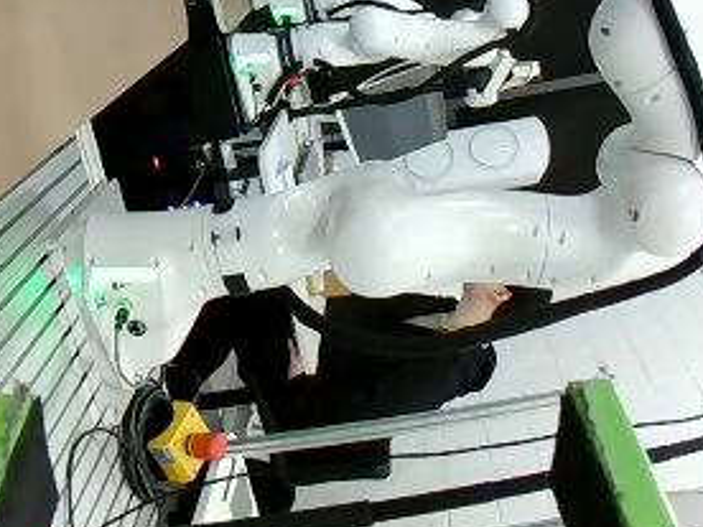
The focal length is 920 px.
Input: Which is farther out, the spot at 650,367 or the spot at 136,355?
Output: the spot at 650,367
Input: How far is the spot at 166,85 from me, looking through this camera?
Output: 1.95 m
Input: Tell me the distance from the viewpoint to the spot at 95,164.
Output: 1.14 m
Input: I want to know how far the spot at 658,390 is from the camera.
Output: 4.10 m
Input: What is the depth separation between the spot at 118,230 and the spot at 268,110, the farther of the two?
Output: 1.24 m
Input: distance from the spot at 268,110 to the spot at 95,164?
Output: 1.17 m
